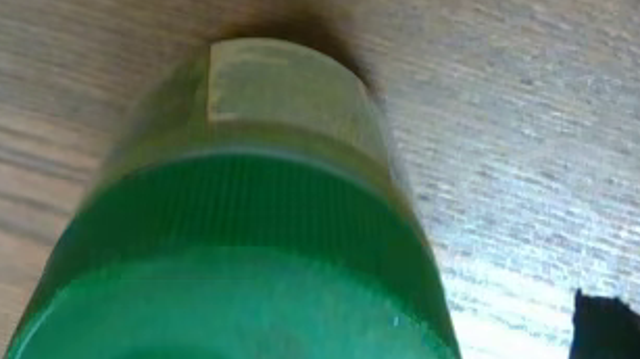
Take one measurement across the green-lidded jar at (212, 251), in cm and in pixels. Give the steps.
Actual size ≈ 5.3 cm
Opposite edges: (55, 251), (430, 251)
Size in pixels = 430 - 55 = 375 px
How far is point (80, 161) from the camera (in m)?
0.173
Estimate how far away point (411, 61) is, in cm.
15.9
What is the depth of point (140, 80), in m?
0.164
